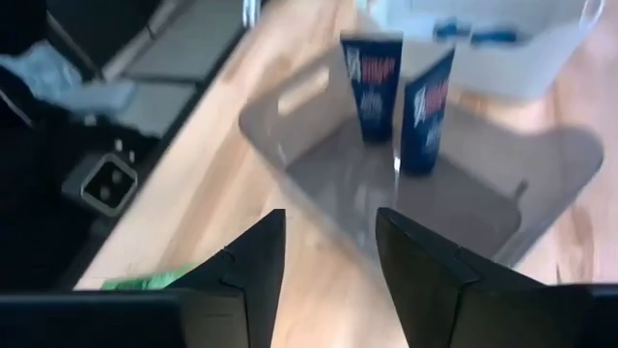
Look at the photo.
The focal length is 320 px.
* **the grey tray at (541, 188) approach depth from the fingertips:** 98 millimeters
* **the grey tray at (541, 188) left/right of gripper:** Right
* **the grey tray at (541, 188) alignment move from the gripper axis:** Right 148 millimeters; down 30 millimeters
